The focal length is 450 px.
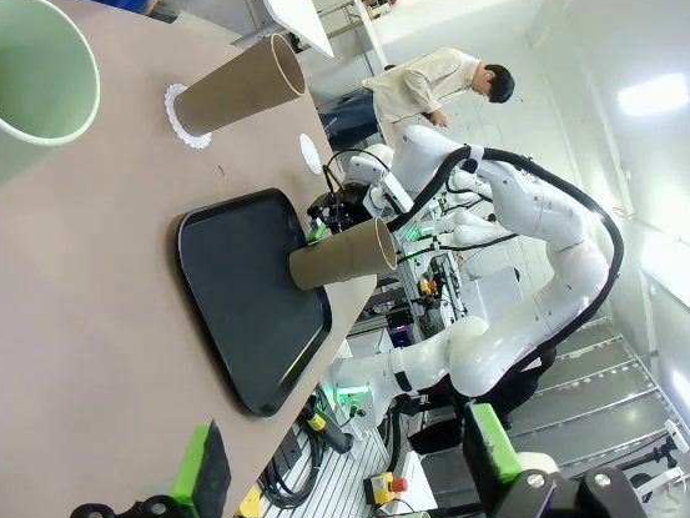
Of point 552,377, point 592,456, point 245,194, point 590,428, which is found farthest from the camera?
point 552,377

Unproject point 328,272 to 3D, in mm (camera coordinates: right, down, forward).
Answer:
(-25, 21, 702)

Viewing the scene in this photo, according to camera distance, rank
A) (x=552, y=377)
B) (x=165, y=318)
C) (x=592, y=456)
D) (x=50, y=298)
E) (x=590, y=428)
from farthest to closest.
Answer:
(x=552, y=377)
(x=590, y=428)
(x=592, y=456)
(x=165, y=318)
(x=50, y=298)

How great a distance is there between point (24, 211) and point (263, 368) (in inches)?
13.90

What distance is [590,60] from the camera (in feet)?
11.368

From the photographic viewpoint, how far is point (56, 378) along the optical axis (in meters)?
0.285

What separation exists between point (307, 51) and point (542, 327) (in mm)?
3774

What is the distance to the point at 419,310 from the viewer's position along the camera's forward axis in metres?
2.552

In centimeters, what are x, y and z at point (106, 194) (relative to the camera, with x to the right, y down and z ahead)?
(-22.8, -6.2, 38.9)

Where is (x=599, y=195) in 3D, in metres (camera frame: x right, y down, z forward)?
(2.750, -0.688, 4.332)

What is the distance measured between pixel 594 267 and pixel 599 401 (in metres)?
3.720

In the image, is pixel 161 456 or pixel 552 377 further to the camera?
pixel 552 377

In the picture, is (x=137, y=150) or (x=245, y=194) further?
(x=245, y=194)

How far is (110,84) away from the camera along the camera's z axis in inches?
16.73

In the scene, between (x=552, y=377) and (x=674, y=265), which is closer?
(x=674, y=265)

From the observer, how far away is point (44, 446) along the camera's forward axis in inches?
9.96

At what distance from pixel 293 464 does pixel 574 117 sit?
4.783 metres

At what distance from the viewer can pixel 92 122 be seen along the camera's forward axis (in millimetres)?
390

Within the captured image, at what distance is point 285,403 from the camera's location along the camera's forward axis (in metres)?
0.582

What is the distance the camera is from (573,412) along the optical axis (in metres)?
3.693

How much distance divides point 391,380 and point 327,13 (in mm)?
3703

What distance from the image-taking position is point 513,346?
0.895 meters

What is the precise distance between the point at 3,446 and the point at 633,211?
457.7 cm
